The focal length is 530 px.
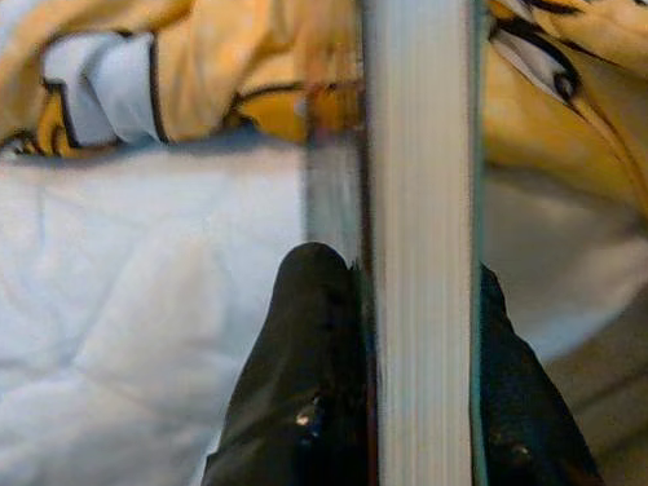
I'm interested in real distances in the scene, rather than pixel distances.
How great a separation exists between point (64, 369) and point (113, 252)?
0.069m

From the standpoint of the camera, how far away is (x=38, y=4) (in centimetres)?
32.4

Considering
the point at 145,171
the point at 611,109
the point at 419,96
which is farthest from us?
the point at 145,171

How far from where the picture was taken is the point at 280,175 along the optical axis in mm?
324

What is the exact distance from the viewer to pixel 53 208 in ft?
1.098

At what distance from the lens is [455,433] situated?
0.061 metres

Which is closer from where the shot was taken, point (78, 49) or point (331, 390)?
point (331, 390)

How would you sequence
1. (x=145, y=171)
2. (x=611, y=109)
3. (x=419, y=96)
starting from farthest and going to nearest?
(x=145, y=171), (x=611, y=109), (x=419, y=96)

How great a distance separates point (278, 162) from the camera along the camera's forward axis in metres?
0.328

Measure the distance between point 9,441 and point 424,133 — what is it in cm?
31.4

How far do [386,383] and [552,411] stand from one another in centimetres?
2.2

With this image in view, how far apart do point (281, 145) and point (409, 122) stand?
0.278 m

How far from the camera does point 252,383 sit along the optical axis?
70mm

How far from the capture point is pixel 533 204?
1.055ft

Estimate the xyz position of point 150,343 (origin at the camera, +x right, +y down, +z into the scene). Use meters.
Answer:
(-0.097, 0.056, 0.298)

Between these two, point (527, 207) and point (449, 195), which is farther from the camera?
point (527, 207)

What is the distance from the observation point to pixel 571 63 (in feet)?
0.892

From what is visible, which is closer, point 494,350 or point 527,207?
point 494,350

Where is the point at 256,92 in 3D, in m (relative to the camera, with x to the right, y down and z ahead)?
(-0.040, -0.090, 0.311)

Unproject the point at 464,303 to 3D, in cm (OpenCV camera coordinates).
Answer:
(1.6, 0.7, 6.1)

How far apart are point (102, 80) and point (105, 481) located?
0.772 ft

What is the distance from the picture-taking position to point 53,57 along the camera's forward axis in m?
0.318
